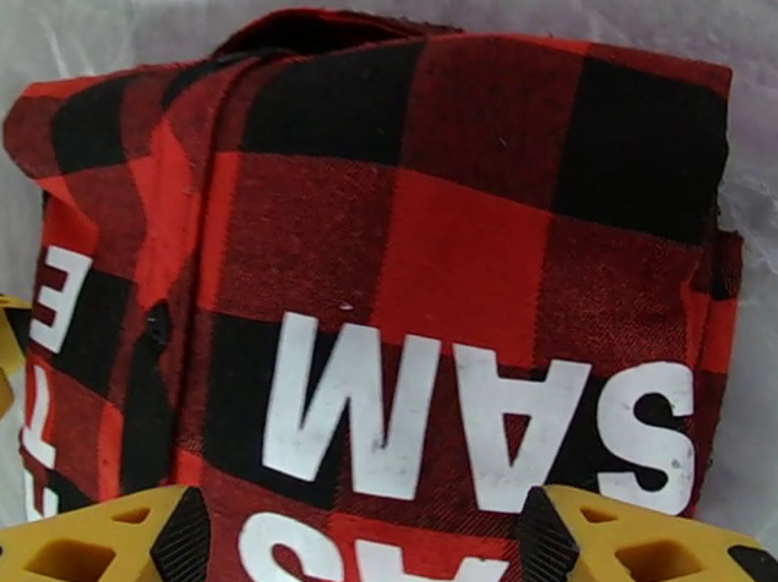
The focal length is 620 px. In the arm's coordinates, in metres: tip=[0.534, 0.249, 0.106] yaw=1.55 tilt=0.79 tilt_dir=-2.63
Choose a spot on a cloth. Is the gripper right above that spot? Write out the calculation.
Cloth: pixel (378, 276)
Going straight down, the gripper lands at: (447, 472)
Offset right in the picture ~ -0.015 m
Offset up in the picture ~ 0.043 m
Picture right, in the arm's axes = (cos(yaw), sin(yaw)) = (cos(1.55), sin(1.55)) = (0.021, 1.000)
Picture up, in the arm's axes = (-sin(yaw), cos(yaw)) = (-1.000, 0.021)
Move = offset right * picture right + offset up * picture up = -0.015 * (0.021, 1.000) + 0.043 * (-1.000, 0.021) = (-0.043, -0.014) m
New position = tip + move = (0.534, 0.249) + (-0.043, -0.014) = (0.491, 0.235) m
Length of the move = sqrt((-0.043)**2 + (-0.014)**2) = 0.045 m
Lined up (within 0.02 m)? 0.045 >= 0.02, so no
